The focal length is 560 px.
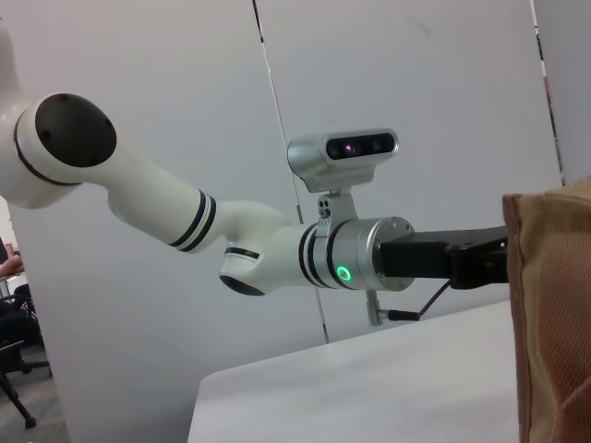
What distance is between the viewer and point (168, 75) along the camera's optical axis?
79.2cm

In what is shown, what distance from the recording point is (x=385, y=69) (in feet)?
2.71

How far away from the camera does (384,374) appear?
2.231 feet

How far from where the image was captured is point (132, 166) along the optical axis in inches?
18.33

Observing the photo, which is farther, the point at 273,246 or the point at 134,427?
the point at 134,427

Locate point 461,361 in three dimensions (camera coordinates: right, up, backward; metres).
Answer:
(0.190, -0.166, -0.672)

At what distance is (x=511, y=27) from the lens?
2.759 ft

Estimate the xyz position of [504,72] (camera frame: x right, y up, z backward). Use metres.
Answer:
(0.305, 0.226, -0.847)

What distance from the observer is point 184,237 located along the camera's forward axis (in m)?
0.51

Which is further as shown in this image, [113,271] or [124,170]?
[113,271]

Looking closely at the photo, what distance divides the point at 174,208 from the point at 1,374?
2814mm

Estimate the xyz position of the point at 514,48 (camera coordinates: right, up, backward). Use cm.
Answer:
(31.9, 26.1, -84.5)

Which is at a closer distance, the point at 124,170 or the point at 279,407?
the point at 124,170

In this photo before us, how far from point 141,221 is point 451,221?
52.6cm

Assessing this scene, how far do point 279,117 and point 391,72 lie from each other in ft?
0.59

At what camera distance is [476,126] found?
85.2cm

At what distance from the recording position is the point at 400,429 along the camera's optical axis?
0.54 metres

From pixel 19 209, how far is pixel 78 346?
8.34 inches

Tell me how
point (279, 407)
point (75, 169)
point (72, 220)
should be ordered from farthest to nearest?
point (72, 220)
point (279, 407)
point (75, 169)

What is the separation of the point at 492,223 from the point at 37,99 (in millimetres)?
688

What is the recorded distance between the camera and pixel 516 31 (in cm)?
84.3

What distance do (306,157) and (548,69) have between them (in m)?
0.57

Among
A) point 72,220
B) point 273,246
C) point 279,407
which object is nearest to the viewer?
point 273,246
